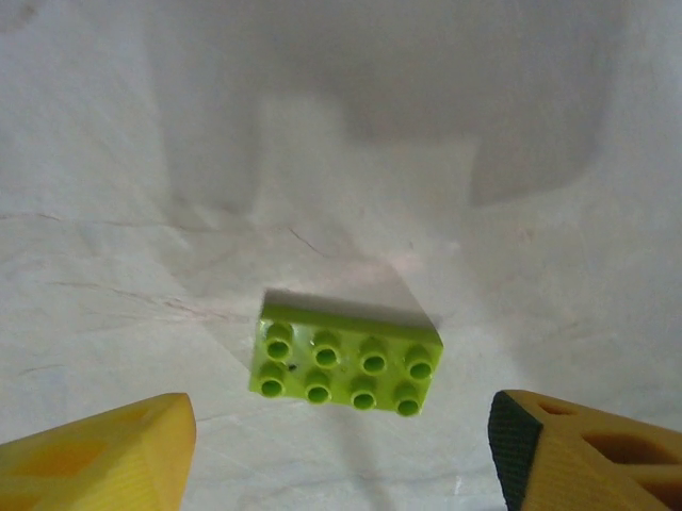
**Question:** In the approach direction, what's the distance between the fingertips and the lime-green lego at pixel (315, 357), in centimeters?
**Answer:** 4.0 centimeters

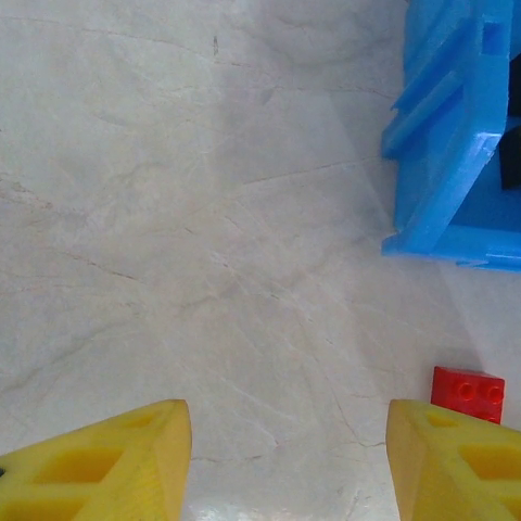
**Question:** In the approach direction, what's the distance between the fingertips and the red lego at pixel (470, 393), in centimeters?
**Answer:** 10.1 centimeters

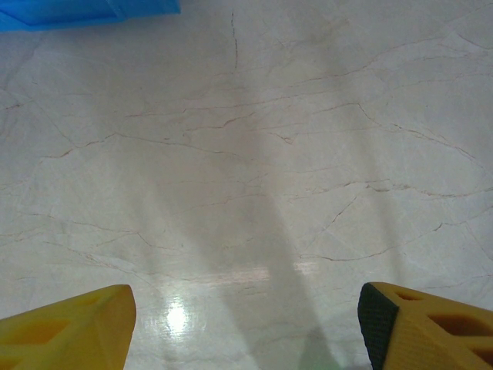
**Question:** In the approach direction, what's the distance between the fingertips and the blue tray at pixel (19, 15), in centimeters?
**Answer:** 16.2 centimeters

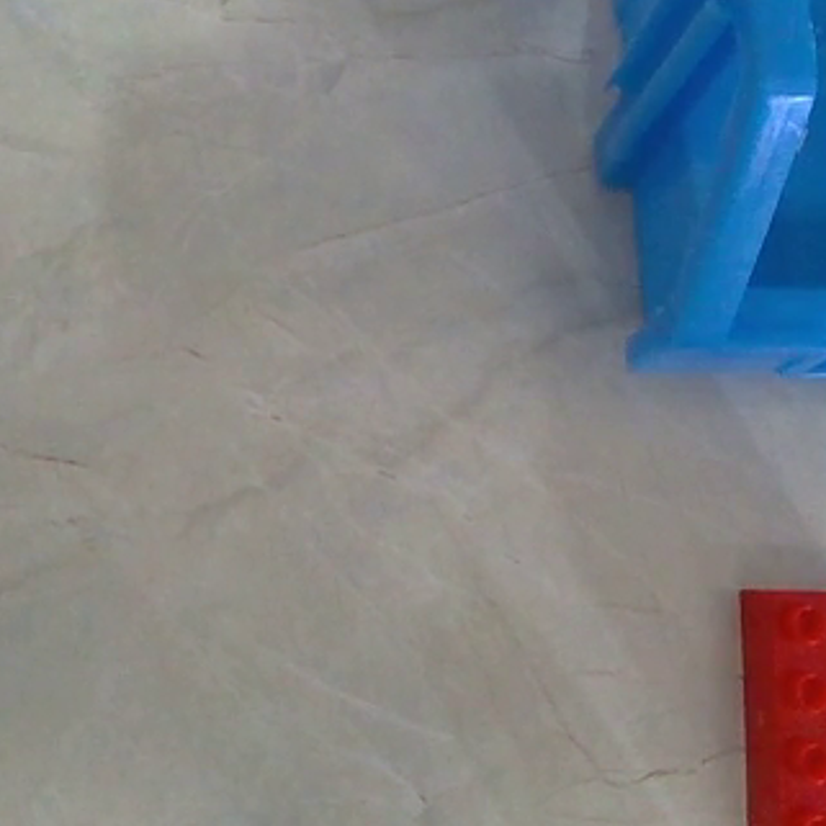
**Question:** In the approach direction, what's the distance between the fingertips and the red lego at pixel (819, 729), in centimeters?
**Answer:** 10.8 centimeters

